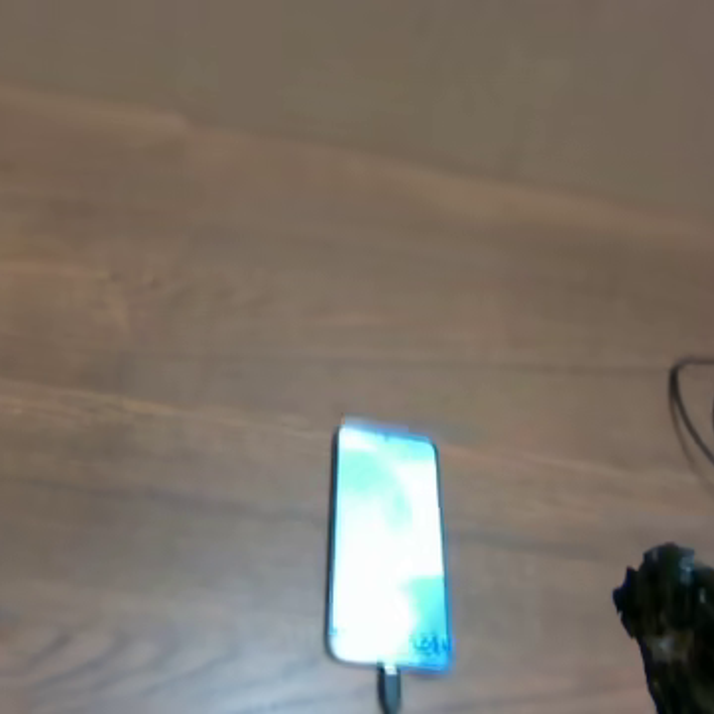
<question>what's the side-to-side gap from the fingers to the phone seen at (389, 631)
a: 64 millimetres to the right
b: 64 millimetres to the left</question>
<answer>a</answer>
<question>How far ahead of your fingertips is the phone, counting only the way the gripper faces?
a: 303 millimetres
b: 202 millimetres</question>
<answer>b</answer>
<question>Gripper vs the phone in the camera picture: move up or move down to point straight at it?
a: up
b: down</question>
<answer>b</answer>
